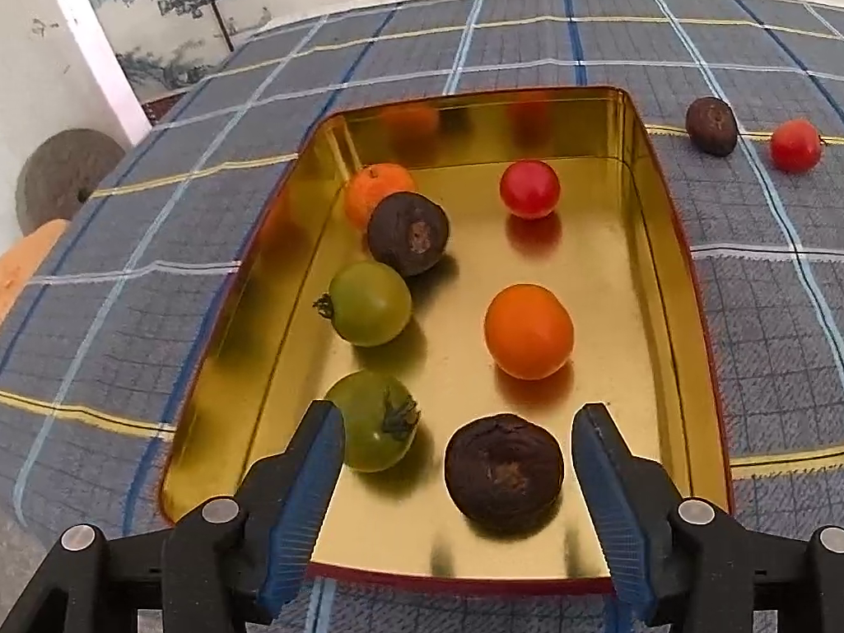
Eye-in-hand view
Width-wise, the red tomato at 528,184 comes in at 3.0 centimetres.
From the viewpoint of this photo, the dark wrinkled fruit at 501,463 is 15.1 centimetres away.
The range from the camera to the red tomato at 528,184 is 24.2 centimetres.
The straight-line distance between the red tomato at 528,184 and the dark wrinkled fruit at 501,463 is 14.0 centimetres.
